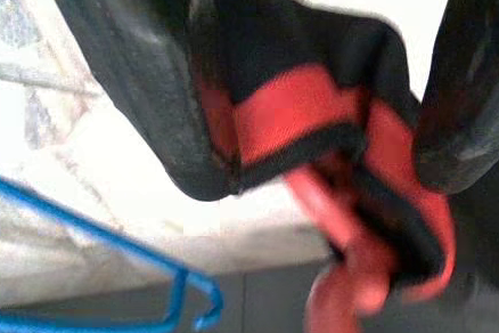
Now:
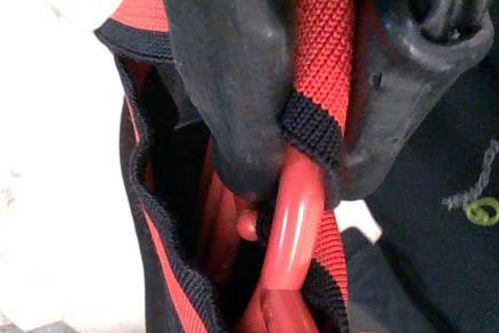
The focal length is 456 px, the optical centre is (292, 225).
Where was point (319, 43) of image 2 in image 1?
moved
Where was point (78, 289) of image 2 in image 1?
[105, 209]
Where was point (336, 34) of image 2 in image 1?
moved
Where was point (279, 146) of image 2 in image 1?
on the gripper
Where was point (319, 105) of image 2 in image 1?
moved
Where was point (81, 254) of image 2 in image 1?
[114, 173]
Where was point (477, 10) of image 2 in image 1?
on the gripper
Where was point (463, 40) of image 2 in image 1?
on the gripper
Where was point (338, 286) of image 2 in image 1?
on the gripper
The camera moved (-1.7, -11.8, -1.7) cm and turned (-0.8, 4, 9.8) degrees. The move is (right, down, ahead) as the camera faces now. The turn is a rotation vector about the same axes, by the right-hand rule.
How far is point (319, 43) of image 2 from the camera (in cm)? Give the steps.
Same point in image 1: it moved, so can't triangulate
Depth by eye ~ 5.8 cm
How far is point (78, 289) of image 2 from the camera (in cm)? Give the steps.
Same point in image 1: (105, 209)
Lens distortion: small
With the camera's turn undone = (105, 209) rotated by (0.8, -4, -9.8) degrees = (66, 238)
Shift in y = 238 - 289 = -51 px
Pixels from centre = 238 - 225 = 13 px
Depth = (focal length * move down - pixels from centre * move ahead) / shift = (456 * (-11.8) - 13 * (-1.7)) / (-51) = (-5380.8 - (-22.1)) / (-51) = -5358.7 / (-51) = 105.1 cm
